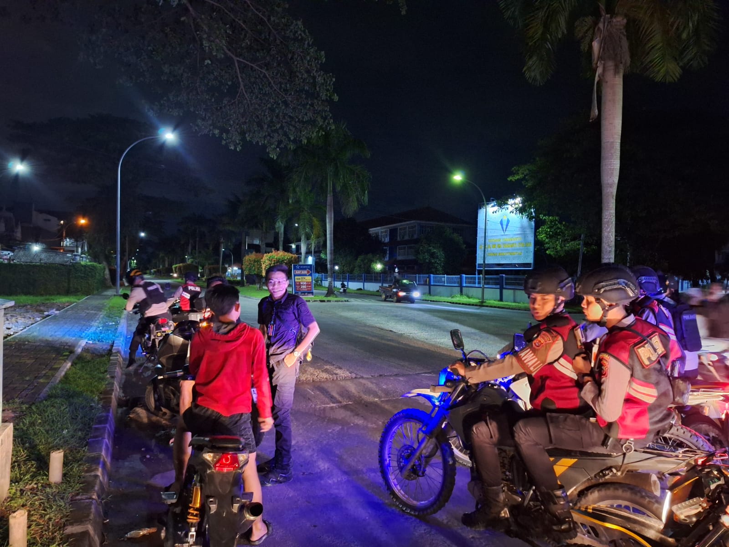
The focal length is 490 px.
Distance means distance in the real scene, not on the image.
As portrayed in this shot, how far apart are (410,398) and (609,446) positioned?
4.63m

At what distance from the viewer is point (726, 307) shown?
15.1ft

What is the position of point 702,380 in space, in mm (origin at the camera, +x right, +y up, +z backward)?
(3104, -986, -4461)

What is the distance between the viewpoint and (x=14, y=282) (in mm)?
26156

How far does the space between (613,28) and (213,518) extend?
15.3 metres

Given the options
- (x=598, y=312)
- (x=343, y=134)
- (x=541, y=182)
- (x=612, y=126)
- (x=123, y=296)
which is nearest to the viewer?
(x=598, y=312)

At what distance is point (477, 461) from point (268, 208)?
47021 millimetres

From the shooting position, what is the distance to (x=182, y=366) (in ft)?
17.7

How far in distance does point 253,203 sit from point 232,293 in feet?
158

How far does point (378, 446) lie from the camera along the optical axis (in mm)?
4730

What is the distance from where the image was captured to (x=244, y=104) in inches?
353

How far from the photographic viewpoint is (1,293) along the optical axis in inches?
1021

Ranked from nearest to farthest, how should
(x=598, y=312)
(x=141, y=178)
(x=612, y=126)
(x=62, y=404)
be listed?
(x=598, y=312) → (x=62, y=404) → (x=612, y=126) → (x=141, y=178)

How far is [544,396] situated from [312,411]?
13.1ft

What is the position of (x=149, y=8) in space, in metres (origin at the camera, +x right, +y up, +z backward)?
(-3.46, 4.26, -7.82)

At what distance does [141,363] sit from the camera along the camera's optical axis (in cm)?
909

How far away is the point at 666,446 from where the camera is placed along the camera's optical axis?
3277 millimetres

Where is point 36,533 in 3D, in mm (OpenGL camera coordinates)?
(-2051, -1623, -3037)

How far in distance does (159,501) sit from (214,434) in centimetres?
144

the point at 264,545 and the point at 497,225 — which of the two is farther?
the point at 497,225

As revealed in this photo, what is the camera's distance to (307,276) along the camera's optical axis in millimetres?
30938

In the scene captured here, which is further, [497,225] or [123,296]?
[497,225]
